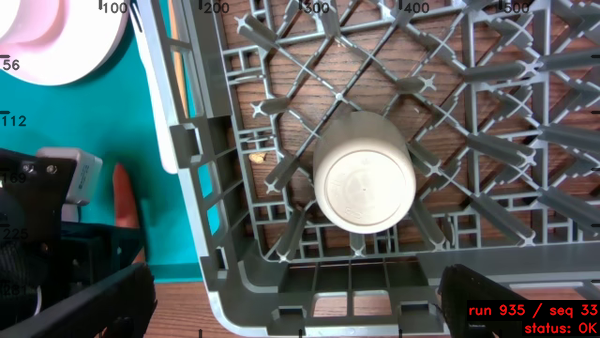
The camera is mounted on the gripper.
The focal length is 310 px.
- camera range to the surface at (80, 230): 235 mm.
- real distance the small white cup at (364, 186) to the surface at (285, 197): 130 mm.
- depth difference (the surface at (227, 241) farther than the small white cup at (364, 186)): 79 mm.
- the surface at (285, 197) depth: 288 mm.
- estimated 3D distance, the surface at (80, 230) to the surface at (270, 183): 160 mm.
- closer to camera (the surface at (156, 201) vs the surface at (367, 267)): The surface at (367, 267).
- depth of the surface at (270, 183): 202 mm.
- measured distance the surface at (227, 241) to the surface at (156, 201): 129 mm.
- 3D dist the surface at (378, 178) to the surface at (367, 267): 146 mm.
